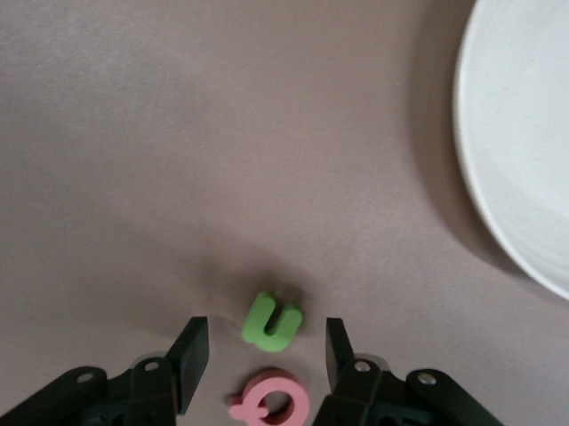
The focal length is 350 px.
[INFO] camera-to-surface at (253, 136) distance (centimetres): 16
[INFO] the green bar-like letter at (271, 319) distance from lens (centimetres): 17
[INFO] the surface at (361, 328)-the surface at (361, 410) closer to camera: surface at (361, 410)
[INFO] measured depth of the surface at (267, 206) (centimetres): 16
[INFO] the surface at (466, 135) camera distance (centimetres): 14
